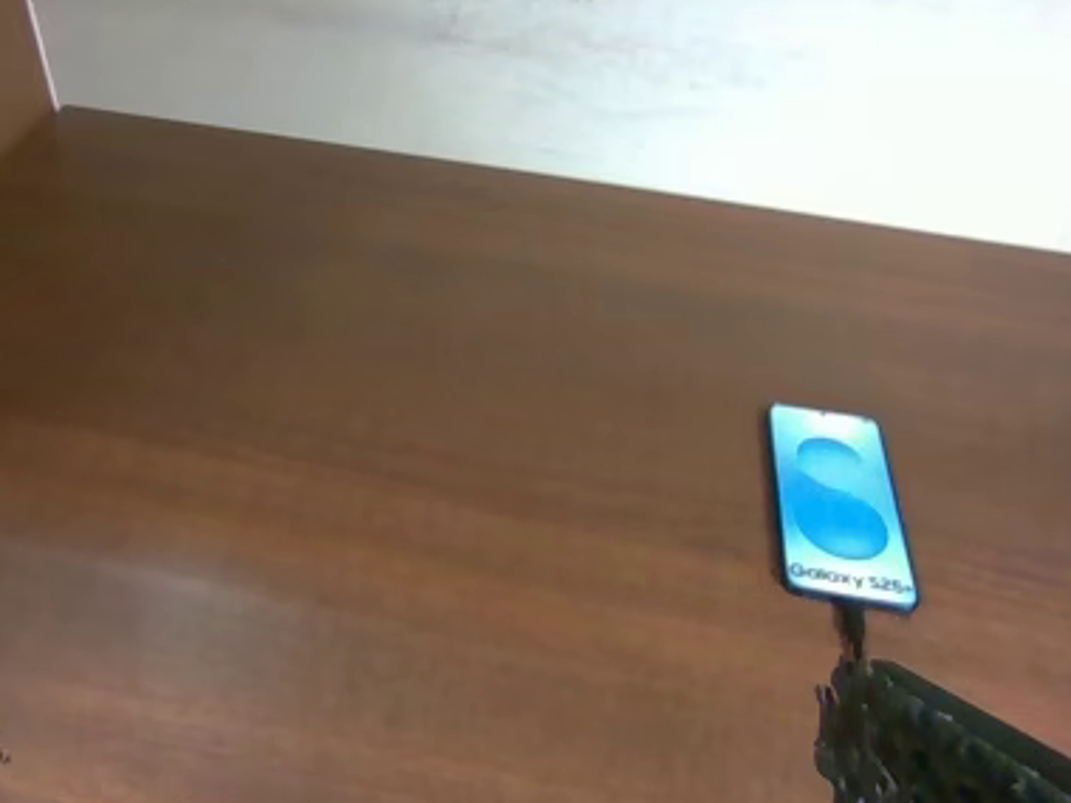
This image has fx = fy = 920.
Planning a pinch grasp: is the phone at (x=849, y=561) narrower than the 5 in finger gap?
yes

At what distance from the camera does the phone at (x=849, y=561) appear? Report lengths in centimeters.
roughly 54.3 cm

